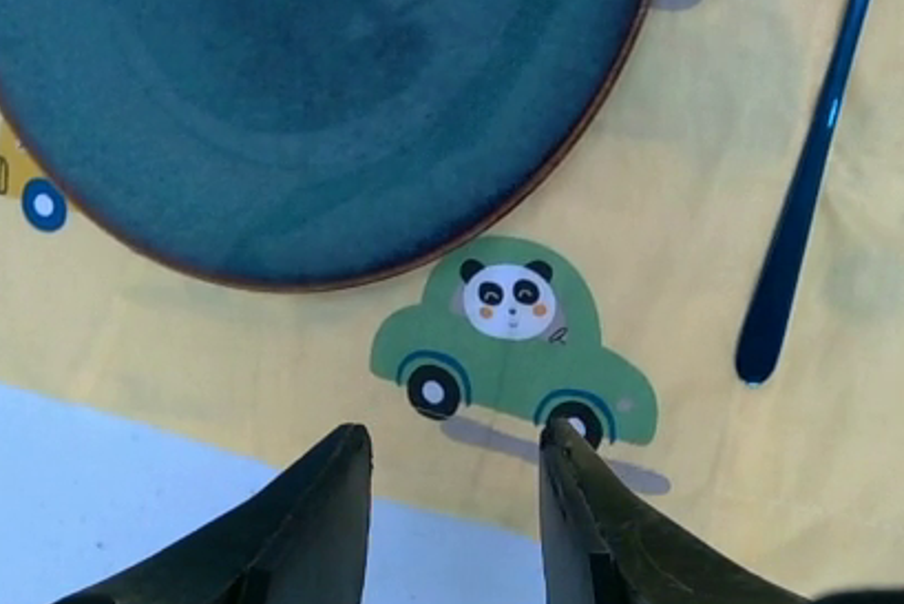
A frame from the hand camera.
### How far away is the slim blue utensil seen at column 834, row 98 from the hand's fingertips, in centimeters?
14.4 cm

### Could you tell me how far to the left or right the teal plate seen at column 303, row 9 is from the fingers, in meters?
left 0.046 m

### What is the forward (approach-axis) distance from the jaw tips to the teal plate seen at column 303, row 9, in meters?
0.152 m

